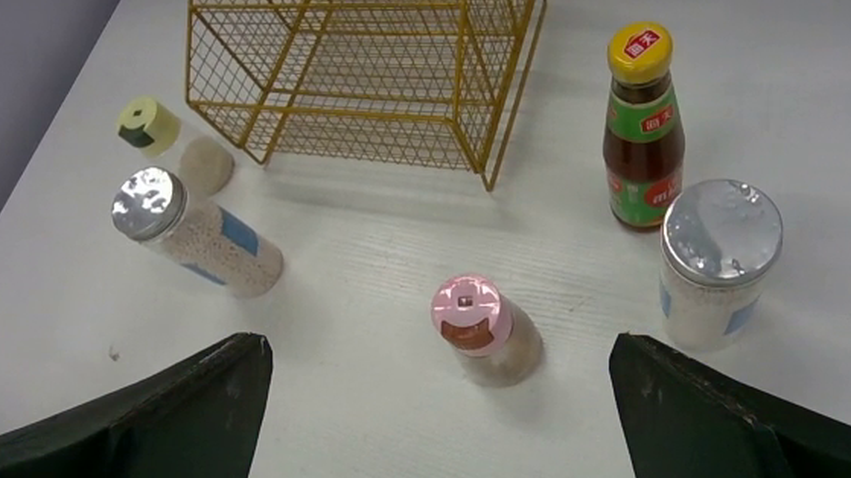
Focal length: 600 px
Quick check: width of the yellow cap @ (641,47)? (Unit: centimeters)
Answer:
3.2
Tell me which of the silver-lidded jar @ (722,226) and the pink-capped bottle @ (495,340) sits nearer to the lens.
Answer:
silver-lidded jar
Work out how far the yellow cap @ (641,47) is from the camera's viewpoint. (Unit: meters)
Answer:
0.311
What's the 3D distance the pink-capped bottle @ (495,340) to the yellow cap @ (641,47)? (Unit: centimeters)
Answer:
18.9
